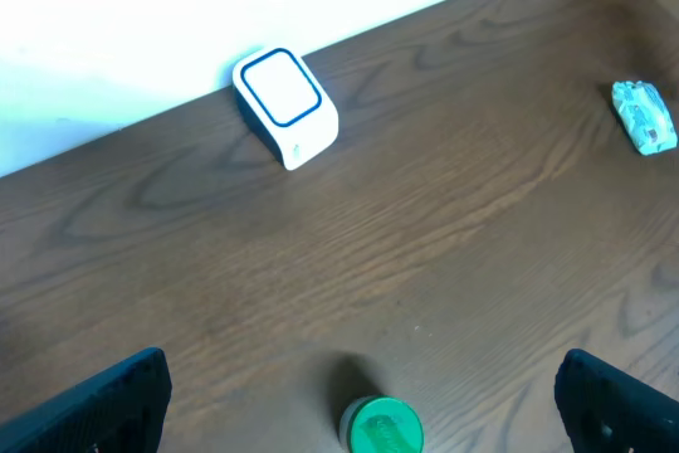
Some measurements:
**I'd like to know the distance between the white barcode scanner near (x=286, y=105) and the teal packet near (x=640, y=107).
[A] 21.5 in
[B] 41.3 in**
[A] 21.5 in

